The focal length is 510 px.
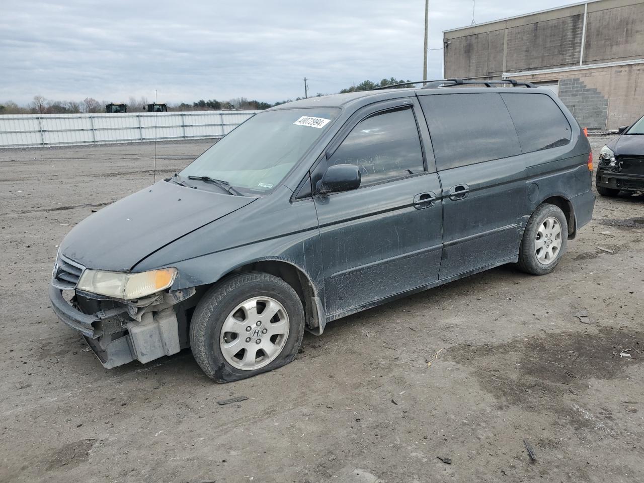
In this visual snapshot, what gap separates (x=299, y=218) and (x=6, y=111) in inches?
2005

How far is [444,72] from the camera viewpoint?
169ft

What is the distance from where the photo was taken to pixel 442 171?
4.21 meters

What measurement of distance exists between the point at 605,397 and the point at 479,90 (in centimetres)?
289

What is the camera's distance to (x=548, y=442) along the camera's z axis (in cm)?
269

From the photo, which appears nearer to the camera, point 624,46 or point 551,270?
point 551,270

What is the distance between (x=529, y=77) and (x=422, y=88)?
35.8 metres

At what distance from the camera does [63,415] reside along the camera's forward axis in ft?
10.0

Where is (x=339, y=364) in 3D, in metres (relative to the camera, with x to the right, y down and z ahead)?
(0.12, 0.88, 3.60)

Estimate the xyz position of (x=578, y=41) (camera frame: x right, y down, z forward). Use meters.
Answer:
(20.62, -16.08, 40.62)

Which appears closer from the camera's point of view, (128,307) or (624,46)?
(128,307)

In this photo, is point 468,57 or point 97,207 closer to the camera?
point 97,207

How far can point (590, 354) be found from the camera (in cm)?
363

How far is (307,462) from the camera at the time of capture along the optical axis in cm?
258

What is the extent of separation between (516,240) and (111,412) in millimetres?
3795

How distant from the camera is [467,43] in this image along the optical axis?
1929 inches

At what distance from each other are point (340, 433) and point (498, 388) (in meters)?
1.10

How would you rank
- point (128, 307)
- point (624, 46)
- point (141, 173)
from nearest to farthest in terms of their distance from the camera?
point (128, 307), point (141, 173), point (624, 46)

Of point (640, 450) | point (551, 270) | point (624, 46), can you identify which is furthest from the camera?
point (624, 46)

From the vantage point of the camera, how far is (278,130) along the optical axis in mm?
4184

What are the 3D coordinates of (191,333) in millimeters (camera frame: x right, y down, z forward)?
(-829, 583, 3209)

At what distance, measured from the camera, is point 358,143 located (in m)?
3.85

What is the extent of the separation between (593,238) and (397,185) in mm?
4168
